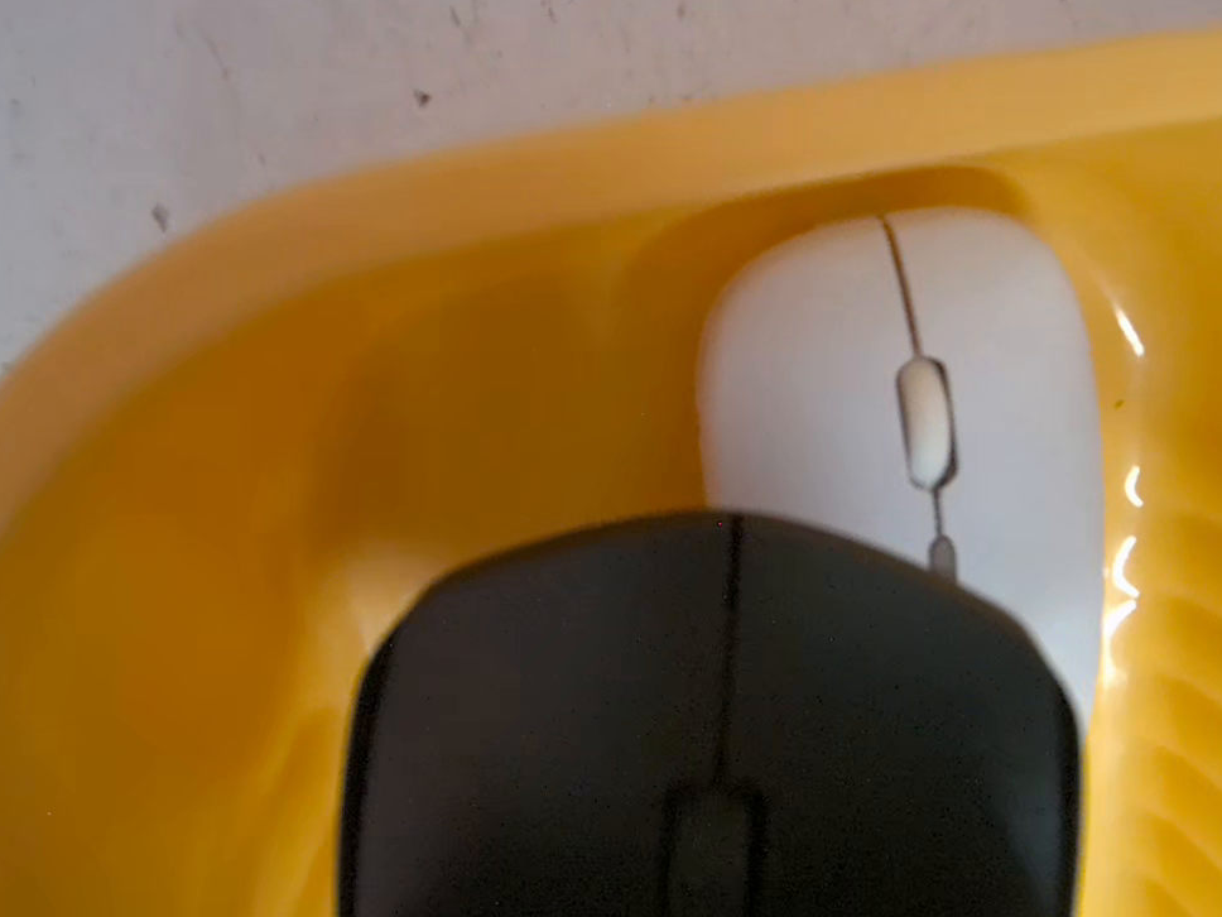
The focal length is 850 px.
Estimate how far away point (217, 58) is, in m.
0.102
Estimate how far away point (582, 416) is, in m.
0.123
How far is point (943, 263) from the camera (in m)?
0.109
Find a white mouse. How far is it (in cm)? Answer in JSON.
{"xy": [896, 358], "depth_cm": 10.8}
